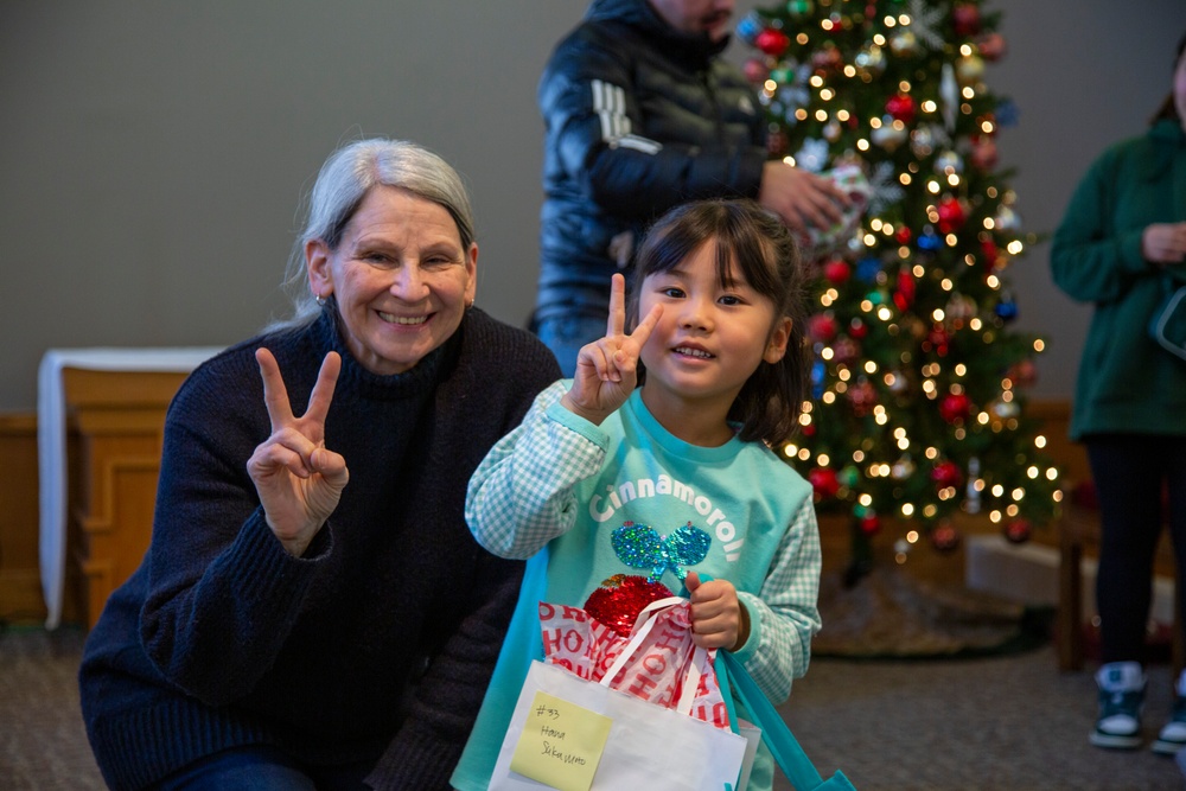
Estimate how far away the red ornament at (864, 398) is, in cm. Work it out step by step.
Edges: (858, 382), (870, 413)
Real span: about 10.2 cm
Span in pixels = sqrt((870 - 858)^2 + (413 - 382)^2) = 33 px
Focal length: about 1240 px
Distance = focal length * real span / span in pixels = 1240 * 10.2 / 33 = 383.3 cm
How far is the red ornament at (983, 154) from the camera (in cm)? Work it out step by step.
Edges: (984, 134), (984, 169)
Real span: about 11.1 cm
Span in pixels = 169 - 134 = 35 px
Distance = focal length * real span / span in pixels = 1240 * 11.1 / 35 = 393.3 cm
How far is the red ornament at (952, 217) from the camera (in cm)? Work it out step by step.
Edges: (952, 197), (952, 232)
Real span: about 11.0 cm
Span in pixels = 232 - 197 = 35 px
Distance = focal length * real span / span in pixels = 1240 * 11.0 / 35 = 389.7 cm
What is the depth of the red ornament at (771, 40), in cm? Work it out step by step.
Edges: (756, 36), (787, 46)
Real span: about 10.3 cm
Span in pixels = sqrt((787 - 756)^2 + (46 - 36)^2) = 33 px
Distance = focal length * real span / span in pixels = 1240 * 10.3 / 33 = 387.0 cm
